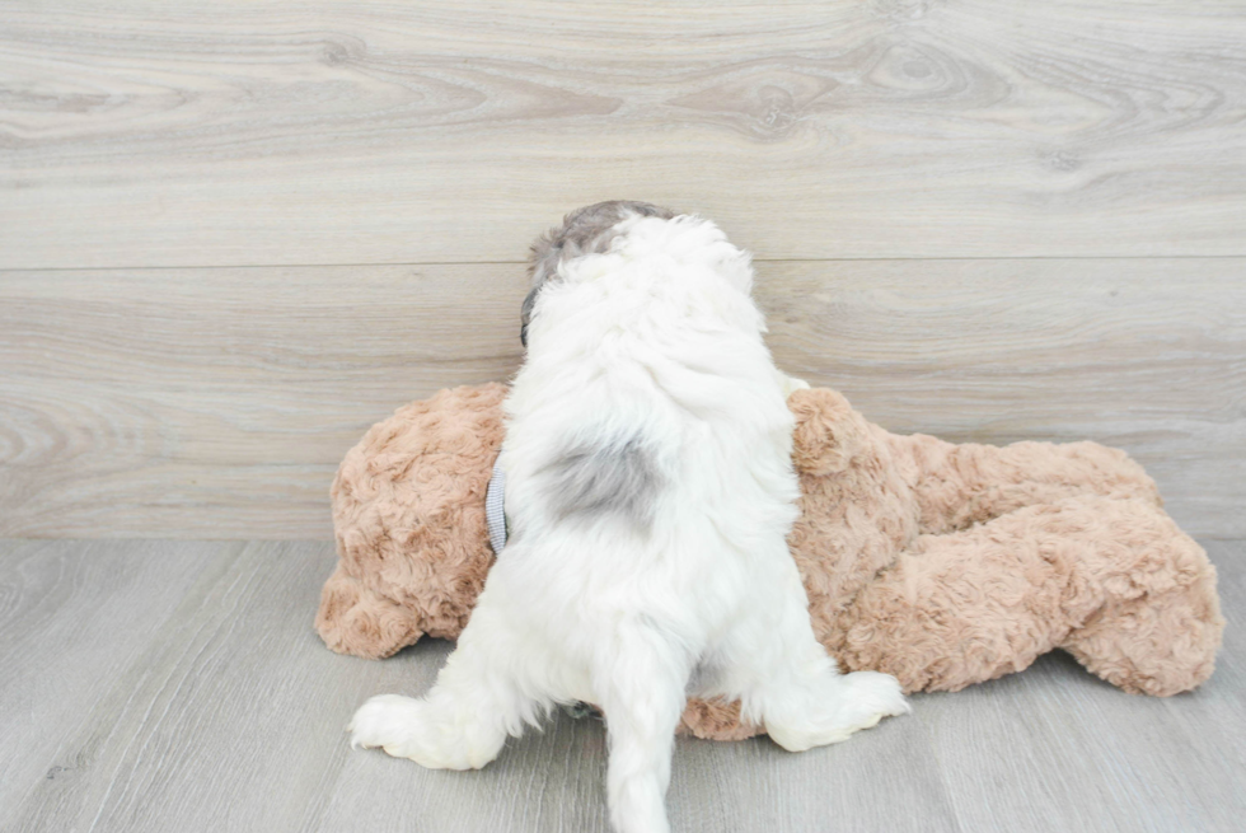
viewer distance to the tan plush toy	544 millimetres.
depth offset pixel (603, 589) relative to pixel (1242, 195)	-153 millimetres.
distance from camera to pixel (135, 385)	658 millimetres.
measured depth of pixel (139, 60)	594 millimetres.
